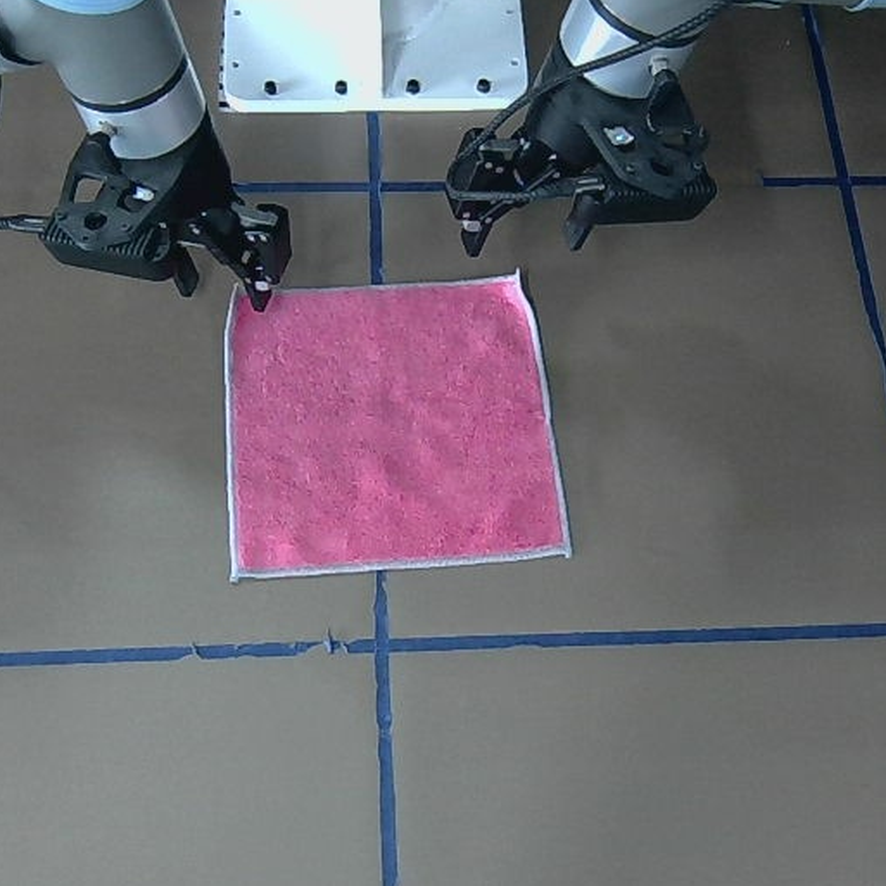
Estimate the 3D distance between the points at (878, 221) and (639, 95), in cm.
40.5
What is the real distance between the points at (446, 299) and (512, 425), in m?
0.12
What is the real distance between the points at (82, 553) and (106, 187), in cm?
26.2
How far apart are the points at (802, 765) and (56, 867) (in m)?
0.50
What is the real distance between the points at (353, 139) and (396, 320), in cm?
18.8
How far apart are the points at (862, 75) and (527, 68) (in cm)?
30.4
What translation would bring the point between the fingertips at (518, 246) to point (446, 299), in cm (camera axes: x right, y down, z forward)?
-5.4, 2.4, 8.7
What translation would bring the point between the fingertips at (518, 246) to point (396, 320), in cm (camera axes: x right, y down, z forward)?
-9.3, 4.2, 7.5
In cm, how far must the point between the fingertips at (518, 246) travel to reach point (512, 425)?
13.7
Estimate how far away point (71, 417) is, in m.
0.90
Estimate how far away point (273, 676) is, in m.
0.83
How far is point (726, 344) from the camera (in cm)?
95.6
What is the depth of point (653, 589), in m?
0.86
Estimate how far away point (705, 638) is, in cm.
84.8
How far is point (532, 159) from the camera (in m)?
0.76
